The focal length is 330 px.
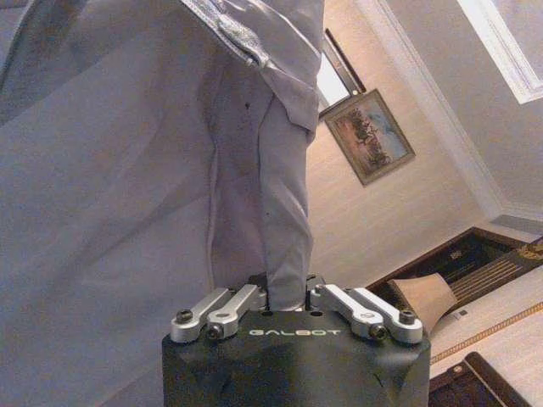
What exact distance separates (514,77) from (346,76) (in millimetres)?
1479

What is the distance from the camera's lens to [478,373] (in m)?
1.700

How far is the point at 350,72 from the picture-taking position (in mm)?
3408

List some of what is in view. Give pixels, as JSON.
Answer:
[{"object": "shirt", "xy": [128, 169]}]

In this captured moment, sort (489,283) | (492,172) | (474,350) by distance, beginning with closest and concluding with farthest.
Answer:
(474,350), (489,283), (492,172)

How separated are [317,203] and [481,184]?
5.607ft

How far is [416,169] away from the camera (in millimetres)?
3503

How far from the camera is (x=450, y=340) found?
2137mm

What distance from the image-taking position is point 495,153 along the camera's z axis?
10.209ft

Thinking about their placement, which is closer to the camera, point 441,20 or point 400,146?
point 441,20

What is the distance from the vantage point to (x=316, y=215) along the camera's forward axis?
364.4 cm

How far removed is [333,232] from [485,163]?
5.564 feet

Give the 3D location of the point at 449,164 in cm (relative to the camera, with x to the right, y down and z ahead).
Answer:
(190.6, -43.2, 346.4)

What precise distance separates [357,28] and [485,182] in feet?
6.863

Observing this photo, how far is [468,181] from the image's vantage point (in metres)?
3.458

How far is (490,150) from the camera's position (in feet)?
10.361

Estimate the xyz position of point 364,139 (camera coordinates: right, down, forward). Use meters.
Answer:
(1.026, -0.705, 3.516)

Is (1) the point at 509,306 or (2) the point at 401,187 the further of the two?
(2) the point at 401,187
